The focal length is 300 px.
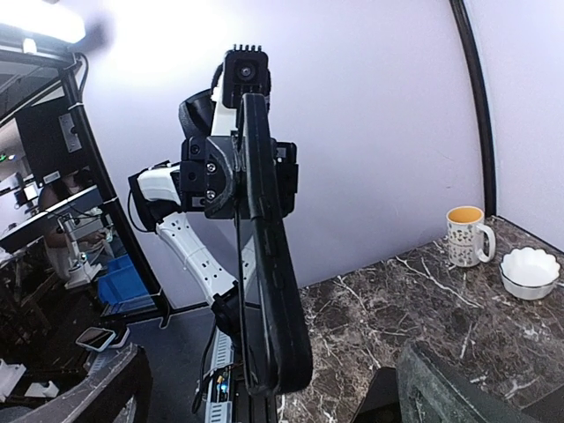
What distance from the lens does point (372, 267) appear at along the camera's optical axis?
731 millimetres

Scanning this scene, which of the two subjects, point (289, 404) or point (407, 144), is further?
point (407, 144)

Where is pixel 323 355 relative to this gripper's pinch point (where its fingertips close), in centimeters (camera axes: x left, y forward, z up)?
(-9.4, 42.5, -21.6)

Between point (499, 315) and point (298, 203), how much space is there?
513mm

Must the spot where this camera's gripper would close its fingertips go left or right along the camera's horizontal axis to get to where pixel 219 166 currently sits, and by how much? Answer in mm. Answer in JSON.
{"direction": "left", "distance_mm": 40}

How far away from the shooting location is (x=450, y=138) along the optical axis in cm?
71.5

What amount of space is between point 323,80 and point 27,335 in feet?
11.124

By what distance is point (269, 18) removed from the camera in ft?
1.925

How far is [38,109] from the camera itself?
61.6 cm

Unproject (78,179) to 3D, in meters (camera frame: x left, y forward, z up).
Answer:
(0.562, 0.745, 0.095)

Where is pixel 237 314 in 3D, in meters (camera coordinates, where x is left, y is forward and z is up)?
(0.065, 0.518, -0.182)

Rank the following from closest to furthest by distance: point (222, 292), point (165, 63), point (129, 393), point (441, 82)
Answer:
point (129, 393), point (222, 292), point (165, 63), point (441, 82)

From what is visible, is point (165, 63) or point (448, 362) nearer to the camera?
point (448, 362)

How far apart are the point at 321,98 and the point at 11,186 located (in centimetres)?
378.9

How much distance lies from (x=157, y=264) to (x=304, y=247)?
393mm

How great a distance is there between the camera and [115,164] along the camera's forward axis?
0.660 metres

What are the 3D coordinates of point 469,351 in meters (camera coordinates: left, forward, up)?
(-0.331, 0.400, -0.235)

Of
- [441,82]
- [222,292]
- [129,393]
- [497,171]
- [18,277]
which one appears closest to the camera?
[129,393]

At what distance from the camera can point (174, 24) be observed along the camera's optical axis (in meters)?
0.569

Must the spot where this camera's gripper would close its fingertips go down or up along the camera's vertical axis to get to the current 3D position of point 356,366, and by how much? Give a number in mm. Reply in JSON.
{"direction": "down", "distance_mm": 218}

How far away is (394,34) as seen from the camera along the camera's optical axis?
2.022 ft

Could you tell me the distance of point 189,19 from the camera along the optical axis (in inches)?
22.44

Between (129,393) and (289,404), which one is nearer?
(129,393)

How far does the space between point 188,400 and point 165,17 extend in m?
0.815

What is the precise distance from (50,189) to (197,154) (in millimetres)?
715

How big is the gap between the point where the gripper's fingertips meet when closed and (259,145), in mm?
90

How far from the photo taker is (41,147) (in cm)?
64.6
